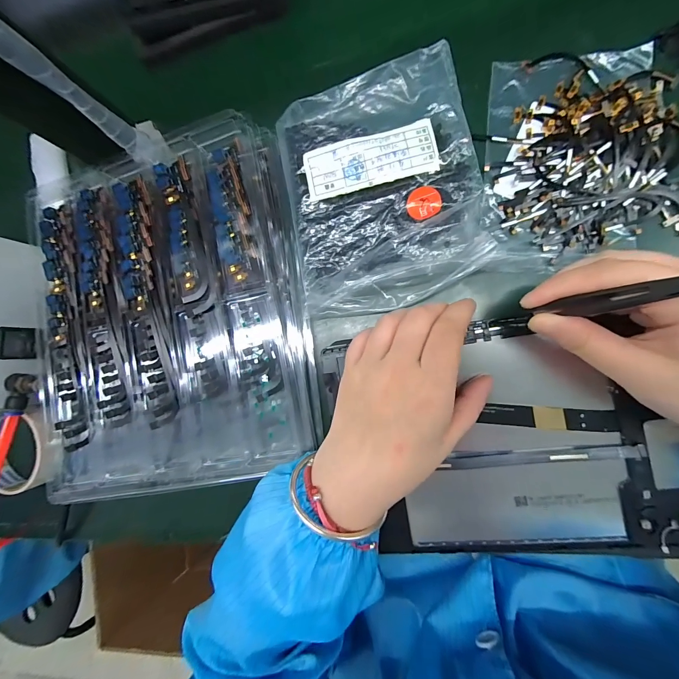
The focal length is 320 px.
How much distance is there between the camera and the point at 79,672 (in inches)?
48.23

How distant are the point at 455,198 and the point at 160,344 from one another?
25.0 centimetres

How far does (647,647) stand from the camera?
0.870ft

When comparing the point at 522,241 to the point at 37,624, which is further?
the point at 37,624

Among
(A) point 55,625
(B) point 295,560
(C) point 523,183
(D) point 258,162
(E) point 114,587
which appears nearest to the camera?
(B) point 295,560

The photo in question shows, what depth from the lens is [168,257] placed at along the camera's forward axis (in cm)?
25.9

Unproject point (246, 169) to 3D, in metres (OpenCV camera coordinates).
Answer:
(-0.074, -0.136, 0.257)

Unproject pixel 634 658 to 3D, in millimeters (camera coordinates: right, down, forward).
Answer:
(238, 257, 260)

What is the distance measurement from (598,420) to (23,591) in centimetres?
97.7

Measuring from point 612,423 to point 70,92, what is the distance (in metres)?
0.415

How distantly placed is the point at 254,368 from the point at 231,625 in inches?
6.57

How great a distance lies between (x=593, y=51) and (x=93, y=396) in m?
0.449

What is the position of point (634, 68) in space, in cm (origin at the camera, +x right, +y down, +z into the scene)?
(19.7, -18.1, 21.5)

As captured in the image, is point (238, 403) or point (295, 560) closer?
point (295, 560)

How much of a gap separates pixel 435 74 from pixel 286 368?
24.3 centimetres

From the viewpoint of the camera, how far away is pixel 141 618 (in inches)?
21.53

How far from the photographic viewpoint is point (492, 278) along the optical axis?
0.236 m

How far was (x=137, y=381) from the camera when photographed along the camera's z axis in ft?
0.845

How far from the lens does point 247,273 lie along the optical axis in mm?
248

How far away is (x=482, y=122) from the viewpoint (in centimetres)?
23.7

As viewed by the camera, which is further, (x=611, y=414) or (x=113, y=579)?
(x=113, y=579)

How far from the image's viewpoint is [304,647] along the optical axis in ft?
0.803

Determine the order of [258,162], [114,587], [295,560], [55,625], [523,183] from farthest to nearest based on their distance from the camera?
[55,625] → [114,587] → [258,162] → [523,183] → [295,560]
